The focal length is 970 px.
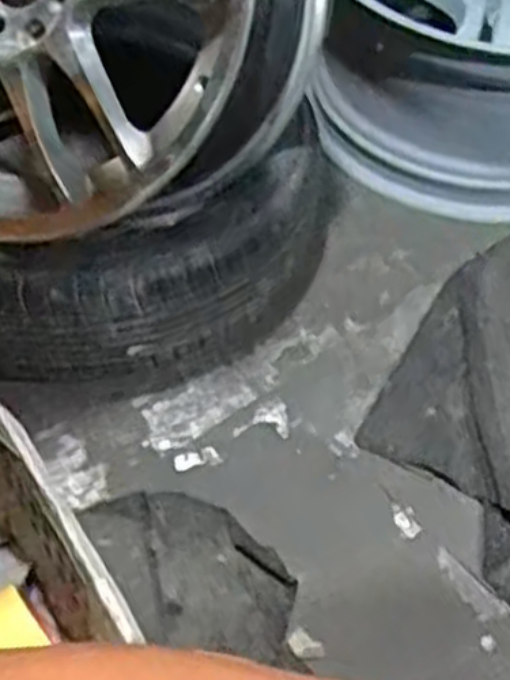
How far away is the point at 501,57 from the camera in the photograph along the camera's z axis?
107.1cm

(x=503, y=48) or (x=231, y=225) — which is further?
(x=503, y=48)

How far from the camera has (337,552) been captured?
2.772 ft

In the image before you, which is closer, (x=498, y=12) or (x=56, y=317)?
(x=56, y=317)

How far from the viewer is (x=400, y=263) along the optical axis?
1075 mm

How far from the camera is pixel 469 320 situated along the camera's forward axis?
40.27 inches

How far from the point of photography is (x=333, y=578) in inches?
32.56

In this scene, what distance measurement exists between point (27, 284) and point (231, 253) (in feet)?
0.614

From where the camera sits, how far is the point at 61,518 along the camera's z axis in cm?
72.8

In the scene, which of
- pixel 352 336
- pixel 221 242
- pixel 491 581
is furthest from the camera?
pixel 352 336

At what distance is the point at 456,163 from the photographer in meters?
1.141

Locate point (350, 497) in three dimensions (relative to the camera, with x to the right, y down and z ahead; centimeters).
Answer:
(8.7, 14.3, 88.9)

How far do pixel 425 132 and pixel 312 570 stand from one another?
1.792 feet

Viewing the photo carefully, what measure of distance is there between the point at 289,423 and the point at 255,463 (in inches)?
2.20

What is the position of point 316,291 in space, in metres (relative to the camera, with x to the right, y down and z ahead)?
(0.068, -0.054, 1.071)

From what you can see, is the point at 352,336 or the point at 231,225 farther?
the point at 352,336

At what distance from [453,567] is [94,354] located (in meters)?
0.385

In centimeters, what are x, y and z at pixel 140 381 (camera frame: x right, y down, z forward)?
(-11.4, 4.1, 98.4)

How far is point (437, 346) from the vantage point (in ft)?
3.260

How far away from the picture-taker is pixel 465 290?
3.474 feet

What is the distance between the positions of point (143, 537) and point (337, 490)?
0.589 feet

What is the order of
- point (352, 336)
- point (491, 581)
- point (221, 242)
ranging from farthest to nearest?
1. point (352, 336)
2. point (221, 242)
3. point (491, 581)

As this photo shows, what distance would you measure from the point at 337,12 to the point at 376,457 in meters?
0.529
